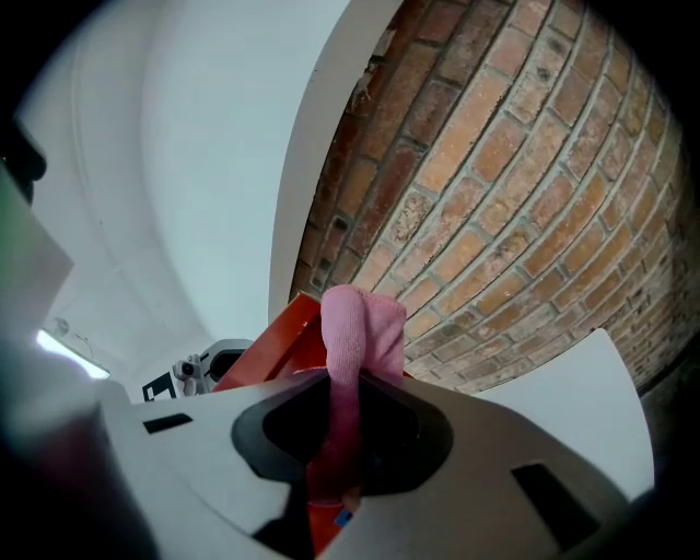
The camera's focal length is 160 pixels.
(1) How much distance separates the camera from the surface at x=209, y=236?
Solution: 396 millimetres.
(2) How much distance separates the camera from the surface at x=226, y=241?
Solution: 353 millimetres.
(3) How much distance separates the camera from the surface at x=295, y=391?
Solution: 67 millimetres.
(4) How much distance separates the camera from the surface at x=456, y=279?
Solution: 291 millimetres.
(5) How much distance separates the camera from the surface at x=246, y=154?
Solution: 194 millimetres.
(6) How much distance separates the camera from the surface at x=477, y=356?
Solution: 346 millimetres.
